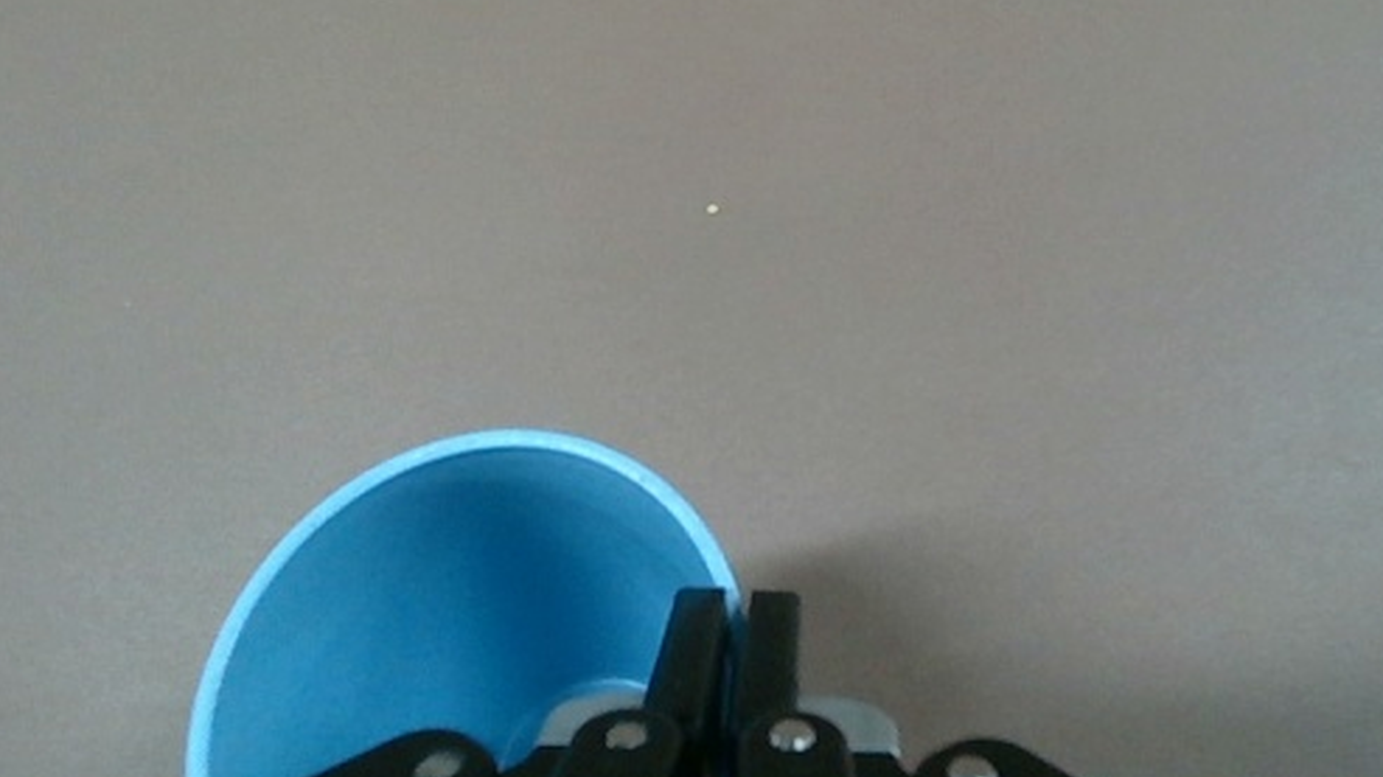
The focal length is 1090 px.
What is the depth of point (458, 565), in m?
0.182
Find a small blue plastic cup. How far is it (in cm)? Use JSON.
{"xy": [489, 576], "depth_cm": 18.9}
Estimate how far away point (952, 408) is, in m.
0.292
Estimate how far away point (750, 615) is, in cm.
15.4
